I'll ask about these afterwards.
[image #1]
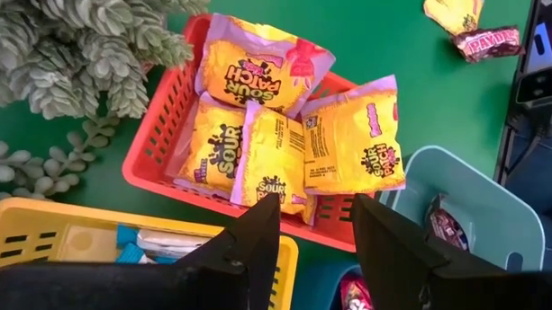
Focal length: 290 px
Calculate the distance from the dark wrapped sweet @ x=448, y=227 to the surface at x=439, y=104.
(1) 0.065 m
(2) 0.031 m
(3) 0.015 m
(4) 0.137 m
4
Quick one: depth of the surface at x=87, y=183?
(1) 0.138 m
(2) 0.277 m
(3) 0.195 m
3
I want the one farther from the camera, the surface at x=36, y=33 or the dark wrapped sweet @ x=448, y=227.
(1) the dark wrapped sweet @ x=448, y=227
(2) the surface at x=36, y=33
1
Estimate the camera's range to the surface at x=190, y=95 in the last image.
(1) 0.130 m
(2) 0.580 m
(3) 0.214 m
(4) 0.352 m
3
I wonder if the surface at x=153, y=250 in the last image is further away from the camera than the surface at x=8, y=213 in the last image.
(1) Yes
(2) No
1
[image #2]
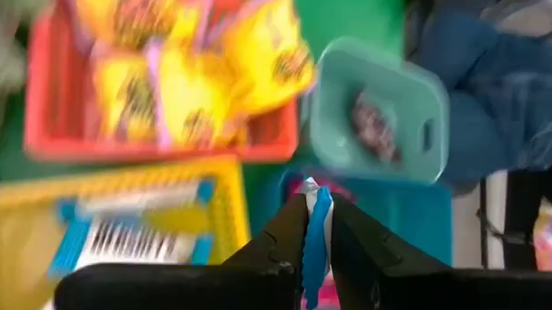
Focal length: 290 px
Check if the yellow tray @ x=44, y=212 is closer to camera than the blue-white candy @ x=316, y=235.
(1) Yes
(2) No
2
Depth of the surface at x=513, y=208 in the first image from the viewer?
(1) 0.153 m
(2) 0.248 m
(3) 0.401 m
2
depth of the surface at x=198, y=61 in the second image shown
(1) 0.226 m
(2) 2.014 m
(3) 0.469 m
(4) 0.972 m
1
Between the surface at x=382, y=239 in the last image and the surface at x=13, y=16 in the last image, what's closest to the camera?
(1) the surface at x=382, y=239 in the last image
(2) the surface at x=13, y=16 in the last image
1
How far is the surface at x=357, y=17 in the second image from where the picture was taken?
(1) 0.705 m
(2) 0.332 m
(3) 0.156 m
2
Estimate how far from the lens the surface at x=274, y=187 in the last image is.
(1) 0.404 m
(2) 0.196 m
2
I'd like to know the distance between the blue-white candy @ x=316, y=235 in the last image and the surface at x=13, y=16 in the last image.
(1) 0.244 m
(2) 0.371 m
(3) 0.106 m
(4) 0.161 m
4
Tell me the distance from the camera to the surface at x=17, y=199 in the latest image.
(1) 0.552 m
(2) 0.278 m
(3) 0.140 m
3
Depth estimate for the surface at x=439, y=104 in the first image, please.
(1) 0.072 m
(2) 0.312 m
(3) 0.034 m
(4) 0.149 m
2
